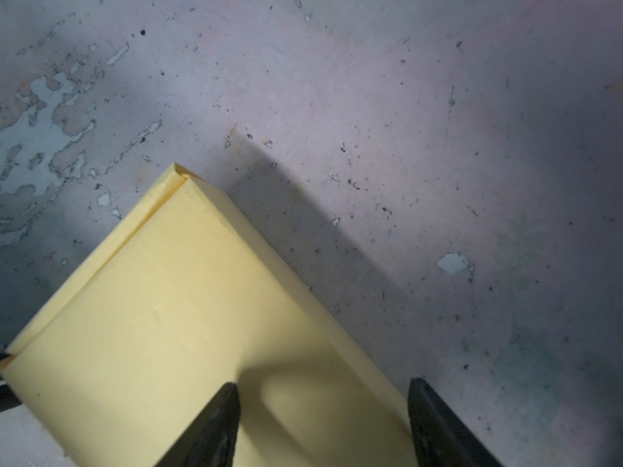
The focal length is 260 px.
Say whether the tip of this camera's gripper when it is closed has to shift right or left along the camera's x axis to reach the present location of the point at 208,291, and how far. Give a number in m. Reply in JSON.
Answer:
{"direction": "left", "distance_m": 0.040}

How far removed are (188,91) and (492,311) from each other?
192mm

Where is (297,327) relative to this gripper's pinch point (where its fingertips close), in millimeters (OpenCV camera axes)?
(-7, -22, 3)

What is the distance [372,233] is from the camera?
0.134m

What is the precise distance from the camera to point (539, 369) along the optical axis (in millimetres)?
121

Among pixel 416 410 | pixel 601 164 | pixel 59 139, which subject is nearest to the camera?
pixel 416 410

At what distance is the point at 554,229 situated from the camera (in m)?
0.122

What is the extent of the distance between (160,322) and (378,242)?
0.101 meters

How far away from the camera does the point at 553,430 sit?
0.119m

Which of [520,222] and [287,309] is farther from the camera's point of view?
[520,222]

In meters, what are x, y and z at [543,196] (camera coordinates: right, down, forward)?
(0.112, -0.017, 0.123)

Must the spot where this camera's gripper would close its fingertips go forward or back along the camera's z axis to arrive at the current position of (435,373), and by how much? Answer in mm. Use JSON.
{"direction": "forward", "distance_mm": 36}

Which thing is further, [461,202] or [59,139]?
[59,139]

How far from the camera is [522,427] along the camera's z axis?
0.121 meters

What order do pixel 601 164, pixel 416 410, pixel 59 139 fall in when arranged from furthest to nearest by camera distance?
pixel 59 139
pixel 601 164
pixel 416 410

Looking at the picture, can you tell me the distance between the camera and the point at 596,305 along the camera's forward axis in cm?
11.8

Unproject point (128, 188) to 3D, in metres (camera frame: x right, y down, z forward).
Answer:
(-0.104, -0.023, 0.155)

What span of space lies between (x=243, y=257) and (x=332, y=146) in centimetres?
7.4

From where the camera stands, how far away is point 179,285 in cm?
10.0

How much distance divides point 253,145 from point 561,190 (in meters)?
0.154

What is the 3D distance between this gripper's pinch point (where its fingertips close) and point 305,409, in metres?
0.007

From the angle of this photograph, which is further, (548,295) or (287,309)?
(548,295)

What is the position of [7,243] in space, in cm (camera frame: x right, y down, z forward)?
(-18.3, 0.5, 16.6)

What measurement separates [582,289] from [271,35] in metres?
0.196

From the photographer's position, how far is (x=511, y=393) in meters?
0.122

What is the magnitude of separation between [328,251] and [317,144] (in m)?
0.053

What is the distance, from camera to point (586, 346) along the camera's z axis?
11.8cm
